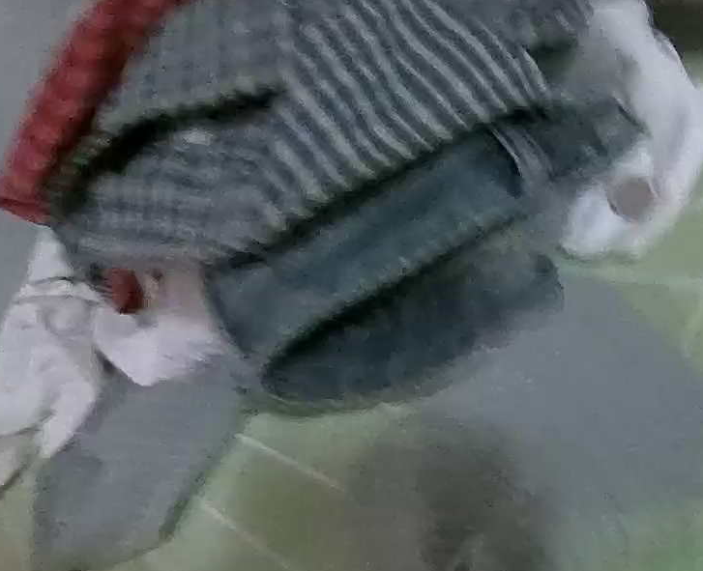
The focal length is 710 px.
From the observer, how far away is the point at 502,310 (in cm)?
28.6

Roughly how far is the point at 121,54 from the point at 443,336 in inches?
8.80

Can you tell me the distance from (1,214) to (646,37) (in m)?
0.57

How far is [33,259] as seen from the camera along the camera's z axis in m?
0.65

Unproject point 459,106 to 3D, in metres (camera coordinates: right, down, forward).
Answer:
(0.038, -0.068, 0.266)

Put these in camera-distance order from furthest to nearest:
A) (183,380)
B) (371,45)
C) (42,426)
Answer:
(42,426) > (183,380) > (371,45)

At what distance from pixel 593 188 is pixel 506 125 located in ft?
0.14

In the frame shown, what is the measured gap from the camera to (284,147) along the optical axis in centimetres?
26.6

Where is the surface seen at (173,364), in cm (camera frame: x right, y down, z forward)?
(-11.7, 4.8, 46.9)

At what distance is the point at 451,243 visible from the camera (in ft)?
0.91

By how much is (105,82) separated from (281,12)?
12.5 cm

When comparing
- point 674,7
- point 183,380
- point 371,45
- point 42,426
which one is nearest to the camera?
point 371,45

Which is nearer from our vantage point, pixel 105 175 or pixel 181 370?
pixel 105 175

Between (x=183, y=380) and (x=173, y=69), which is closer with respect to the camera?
(x=173, y=69)

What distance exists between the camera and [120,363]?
1.593 feet

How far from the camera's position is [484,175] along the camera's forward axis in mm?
275

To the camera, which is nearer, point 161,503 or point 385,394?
point 385,394

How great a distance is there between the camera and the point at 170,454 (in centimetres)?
40.8

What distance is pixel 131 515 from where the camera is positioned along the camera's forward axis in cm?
39.8

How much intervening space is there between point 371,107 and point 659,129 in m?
0.12

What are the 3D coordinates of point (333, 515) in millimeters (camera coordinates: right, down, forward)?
(-9, 100, 309)

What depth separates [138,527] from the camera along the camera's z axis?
0.39 m

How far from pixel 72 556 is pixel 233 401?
0.15 metres
